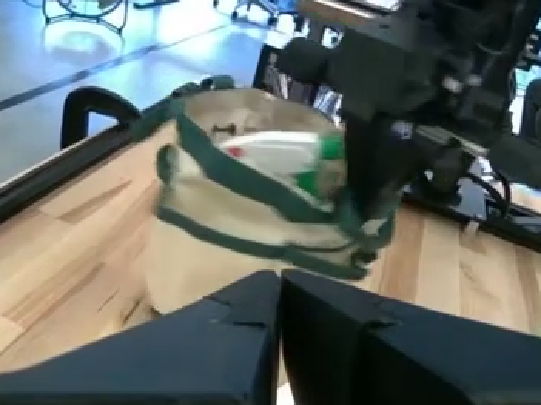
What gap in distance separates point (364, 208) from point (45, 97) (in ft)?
8.78

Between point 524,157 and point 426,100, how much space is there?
63 millimetres

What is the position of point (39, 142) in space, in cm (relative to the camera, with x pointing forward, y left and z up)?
(221.4, 106.2, 27.6)

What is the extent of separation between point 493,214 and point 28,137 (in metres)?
2.14

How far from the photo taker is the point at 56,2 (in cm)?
385.0

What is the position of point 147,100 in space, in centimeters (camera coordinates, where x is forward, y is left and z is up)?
(288.6, 72.7, 59.5)

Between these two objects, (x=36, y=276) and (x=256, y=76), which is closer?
(x=36, y=276)

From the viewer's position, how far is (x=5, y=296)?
35.6 cm

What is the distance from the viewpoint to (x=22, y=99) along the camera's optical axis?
8.272 ft

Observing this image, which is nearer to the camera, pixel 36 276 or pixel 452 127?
pixel 452 127

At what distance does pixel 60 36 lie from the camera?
11.332 ft

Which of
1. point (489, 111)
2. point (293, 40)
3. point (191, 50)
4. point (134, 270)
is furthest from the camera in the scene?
point (191, 50)

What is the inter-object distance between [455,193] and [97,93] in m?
0.46

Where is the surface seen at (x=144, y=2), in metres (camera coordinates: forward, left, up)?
(4.600, 1.188, 1.875)

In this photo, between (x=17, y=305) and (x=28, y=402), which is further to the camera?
(x=17, y=305)

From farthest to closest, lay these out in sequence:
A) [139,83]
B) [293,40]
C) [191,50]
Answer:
[191,50] → [139,83] → [293,40]

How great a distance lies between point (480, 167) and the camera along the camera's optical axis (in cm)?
65.7

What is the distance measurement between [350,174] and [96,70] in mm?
3115

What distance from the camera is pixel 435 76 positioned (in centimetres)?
25.4

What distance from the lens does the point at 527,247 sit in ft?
2.08

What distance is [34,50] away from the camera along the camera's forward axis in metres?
3.13

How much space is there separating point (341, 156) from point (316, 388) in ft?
0.86

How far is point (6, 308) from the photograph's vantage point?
34.8 cm
